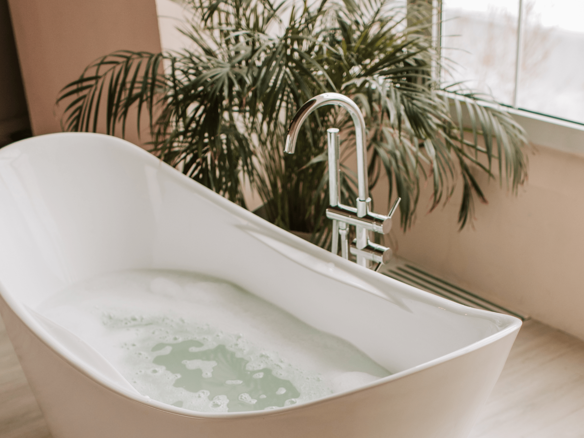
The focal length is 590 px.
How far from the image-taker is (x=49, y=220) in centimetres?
212

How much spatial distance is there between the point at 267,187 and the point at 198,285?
1.52 feet

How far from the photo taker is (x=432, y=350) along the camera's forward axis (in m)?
1.45

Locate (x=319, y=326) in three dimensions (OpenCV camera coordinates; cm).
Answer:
(8, 32, 176)

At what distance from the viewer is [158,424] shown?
3.53 feet

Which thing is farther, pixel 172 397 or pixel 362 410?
pixel 172 397

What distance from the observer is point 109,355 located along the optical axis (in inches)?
69.4

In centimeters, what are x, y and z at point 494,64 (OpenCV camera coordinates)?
(79, -60, 230)

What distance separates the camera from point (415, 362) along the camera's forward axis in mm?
1512

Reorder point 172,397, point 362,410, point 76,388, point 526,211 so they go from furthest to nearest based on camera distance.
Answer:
point 526,211, point 172,397, point 76,388, point 362,410

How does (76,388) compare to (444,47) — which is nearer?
(76,388)

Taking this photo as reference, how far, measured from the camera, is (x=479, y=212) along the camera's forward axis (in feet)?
7.87

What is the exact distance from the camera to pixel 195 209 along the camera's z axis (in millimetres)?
2116

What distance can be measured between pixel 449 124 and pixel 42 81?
177 centimetres

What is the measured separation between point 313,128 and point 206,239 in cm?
55

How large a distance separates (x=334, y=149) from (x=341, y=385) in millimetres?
607

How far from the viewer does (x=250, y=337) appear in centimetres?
181

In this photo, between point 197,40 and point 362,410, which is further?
point 197,40

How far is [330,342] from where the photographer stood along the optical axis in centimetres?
171

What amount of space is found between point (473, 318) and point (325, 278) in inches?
17.9

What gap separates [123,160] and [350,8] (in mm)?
988

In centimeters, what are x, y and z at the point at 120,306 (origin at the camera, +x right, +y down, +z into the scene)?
(-58, 30, 202)

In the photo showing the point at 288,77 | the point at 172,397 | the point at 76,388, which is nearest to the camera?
the point at 76,388
